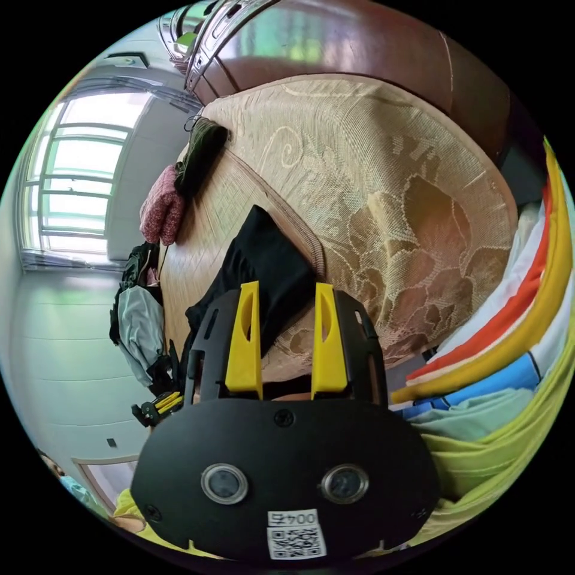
[request] The surface at <186, 210> is less than 37cm from camera, true? Return a boolean.
[reply] false
[request] The surface at <240, 235> or the surface at <159, 383>: which one is farther away from the camera?
[reply] The surface at <159, 383> is further away.
[request] Which one is more distant from the lens: the surface at <368, 202> or the surface at <201, 217>?
[reply] The surface at <201, 217> is further away.
[request] How much more distant than the surface at <390, 168> is the surface at <292, 325>? In cm, please.
[reply] The surface at <292, 325> is 14.6cm farther back.
[request] how far the surface at <159, 383> from the surface at <186, 210>
In cm, please.
[reply] The distance is about 101.4cm.
